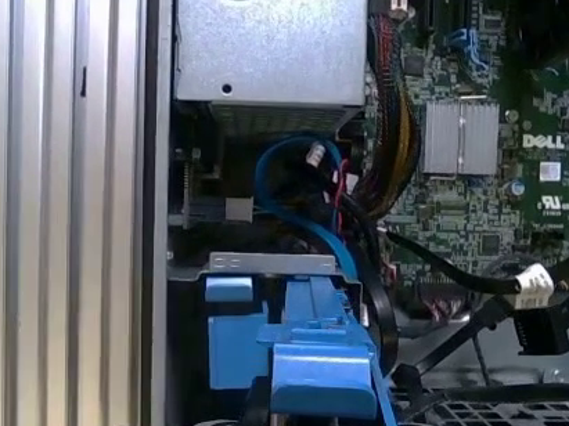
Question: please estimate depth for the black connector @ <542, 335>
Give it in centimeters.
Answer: 16.0 cm

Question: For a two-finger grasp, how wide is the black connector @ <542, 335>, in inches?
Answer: 0.5 in

